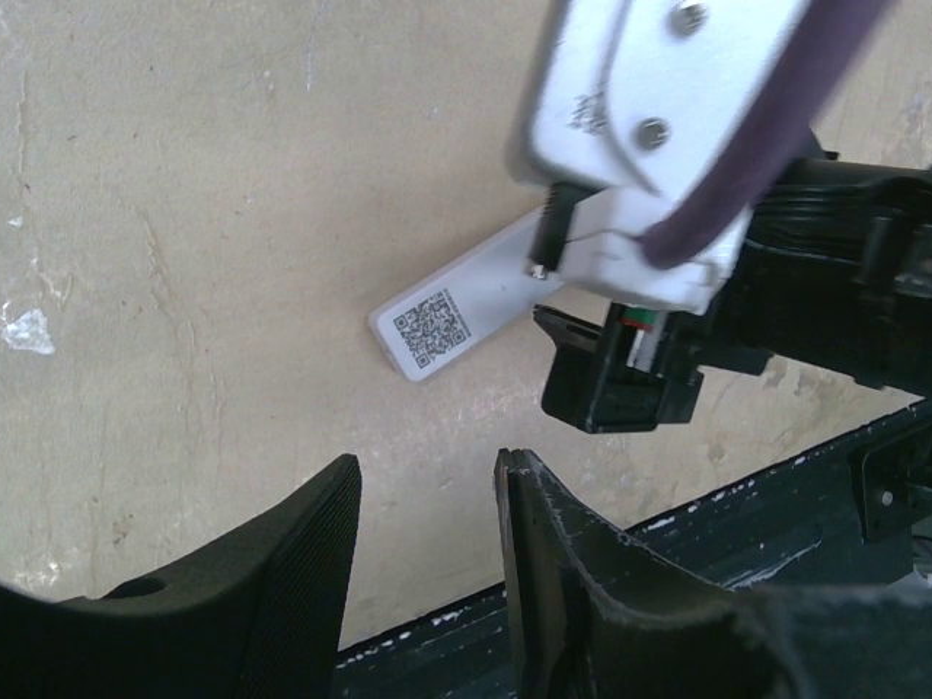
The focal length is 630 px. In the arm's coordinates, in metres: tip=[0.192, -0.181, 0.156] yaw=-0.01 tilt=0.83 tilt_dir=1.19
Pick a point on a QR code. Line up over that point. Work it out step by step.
QR code: at (433, 328)
Where the gripper would land: (331, 382)
Error right in the picture ≈ 0.041 m
Error up in the picture ≈ 0.024 m
Picture right, in the arm's axes = (cos(yaw), sin(yaw)) = (cos(-0.01), sin(-0.01)) = (1.000, -0.010)
Picture up, in the arm's axes = (-sin(yaw), cos(yaw)) = (0.010, 1.000)
Move = error right × picture right + error up × picture up = 0.041 × (1.000, -0.010) + 0.024 × (0.010, 1.000) = (0.041, 0.024) m
Target = tip + move = (0.192, -0.181) + (0.041, 0.024) = (0.233, -0.157) m
Length of the move = √(0.041² + 0.024²) = 0.048 m
Lined up before moving (within 0.02 m)? 0.048 ≥ 0.02, so no
